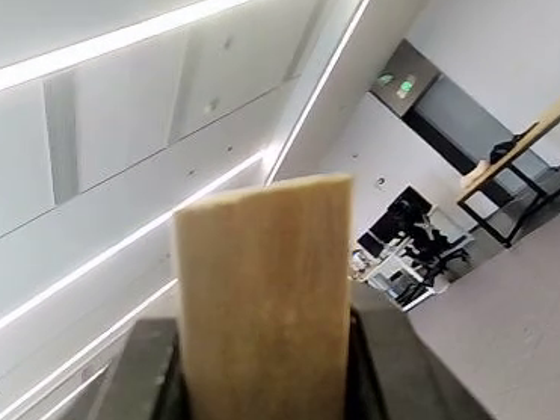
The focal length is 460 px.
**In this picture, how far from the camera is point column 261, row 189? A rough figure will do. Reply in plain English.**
From where the picture was taken, point column 261, row 189 is about 7 centimetres away.

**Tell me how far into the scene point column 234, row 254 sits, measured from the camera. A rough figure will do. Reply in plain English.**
In this image, the depth of point column 234, row 254 is roughly 7 centimetres.

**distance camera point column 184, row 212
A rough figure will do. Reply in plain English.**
Relative to the camera, point column 184, row 212 sits at a depth of 7 centimetres.

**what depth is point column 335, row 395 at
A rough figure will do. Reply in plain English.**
The range from the camera to point column 335, row 395 is 7 centimetres.

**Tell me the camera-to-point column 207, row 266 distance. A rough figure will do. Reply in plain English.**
Point column 207, row 266 is at a depth of 7 centimetres.

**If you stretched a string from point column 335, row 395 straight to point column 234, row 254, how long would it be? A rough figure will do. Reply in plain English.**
From point column 335, row 395 to point column 234, row 254 it is 3 centimetres.

